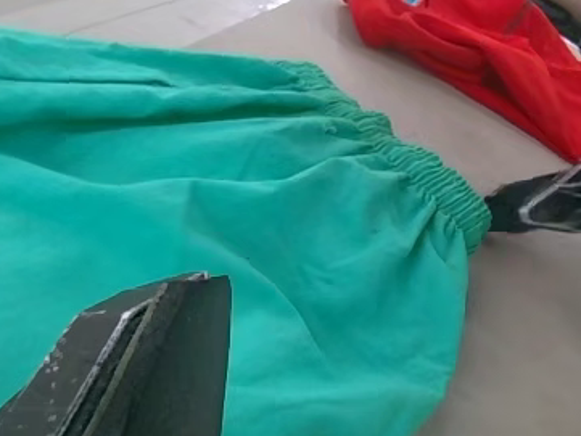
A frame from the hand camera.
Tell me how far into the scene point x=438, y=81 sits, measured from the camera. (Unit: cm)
45.4 cm
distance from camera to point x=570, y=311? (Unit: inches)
12.1 in
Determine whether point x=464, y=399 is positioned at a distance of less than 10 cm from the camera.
No
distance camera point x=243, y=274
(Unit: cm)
21.1 cm
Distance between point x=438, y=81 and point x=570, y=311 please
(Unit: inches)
8.3 in
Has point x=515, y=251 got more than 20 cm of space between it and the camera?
Yes
